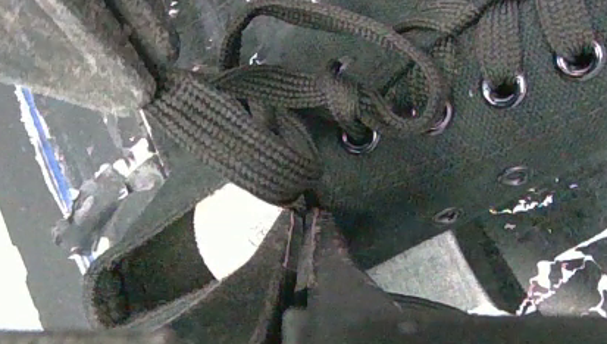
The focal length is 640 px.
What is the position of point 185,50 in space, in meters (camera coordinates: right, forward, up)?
(-0.046, 0.252, 0.048)

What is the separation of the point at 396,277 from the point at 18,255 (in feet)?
0.725

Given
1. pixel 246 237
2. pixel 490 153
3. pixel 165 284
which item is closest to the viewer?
pixel 490 153

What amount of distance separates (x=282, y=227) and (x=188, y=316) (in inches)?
1.81

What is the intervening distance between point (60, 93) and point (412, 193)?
77 millimetres

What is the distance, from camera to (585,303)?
177 millimetres

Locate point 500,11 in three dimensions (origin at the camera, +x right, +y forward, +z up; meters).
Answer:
(0.041, 0.129, 0.033)

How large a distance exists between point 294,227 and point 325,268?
27 mm

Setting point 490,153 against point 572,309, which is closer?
point 490,153

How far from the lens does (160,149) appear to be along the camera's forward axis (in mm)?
268

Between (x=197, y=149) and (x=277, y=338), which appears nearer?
(x=277, y=338)

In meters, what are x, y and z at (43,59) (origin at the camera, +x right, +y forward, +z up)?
(-0.039, 0.098, 0.017)

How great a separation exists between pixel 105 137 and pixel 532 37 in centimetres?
21.4

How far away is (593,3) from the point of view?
0.120m

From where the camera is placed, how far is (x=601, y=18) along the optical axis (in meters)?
0.120

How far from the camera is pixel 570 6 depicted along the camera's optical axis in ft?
0.399

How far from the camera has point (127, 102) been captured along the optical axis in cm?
10.7

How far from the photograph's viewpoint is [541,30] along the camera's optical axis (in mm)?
126

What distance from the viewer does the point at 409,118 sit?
0.140m

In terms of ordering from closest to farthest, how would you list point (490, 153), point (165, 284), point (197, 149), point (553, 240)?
1. point (197, 149)
2. point (490, 153)
3. point (553, 240)
4. point (165, 284)

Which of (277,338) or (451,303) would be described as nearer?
(277,338)

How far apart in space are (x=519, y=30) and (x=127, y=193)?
0.666 feet

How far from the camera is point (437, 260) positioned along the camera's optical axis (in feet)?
0.664
